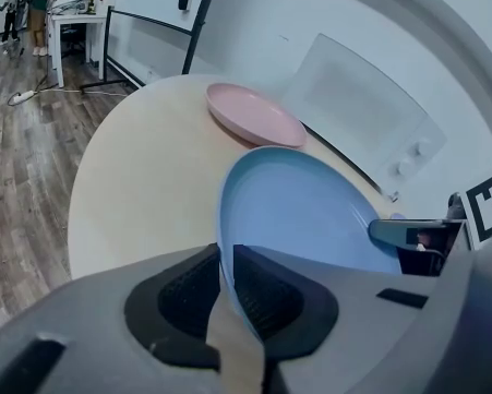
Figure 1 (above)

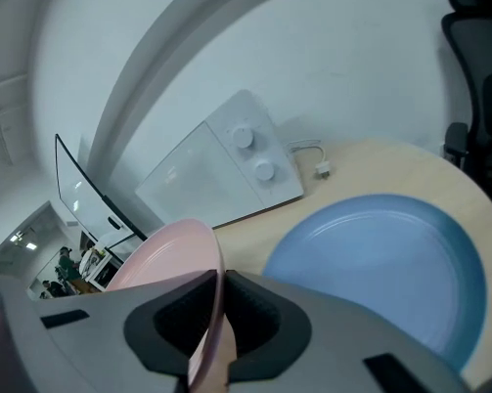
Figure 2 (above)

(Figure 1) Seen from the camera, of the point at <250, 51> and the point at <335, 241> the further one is the point at <250, 51>.
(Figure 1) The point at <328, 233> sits 198 mm from the camera.
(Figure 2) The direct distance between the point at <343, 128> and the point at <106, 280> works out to 3857 mm.
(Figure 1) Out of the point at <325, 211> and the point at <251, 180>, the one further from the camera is the point at <325, 211>.
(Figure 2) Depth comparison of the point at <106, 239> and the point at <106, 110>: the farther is the point at <106, 239>.
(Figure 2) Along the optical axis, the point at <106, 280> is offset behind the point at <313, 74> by 1390 mm.
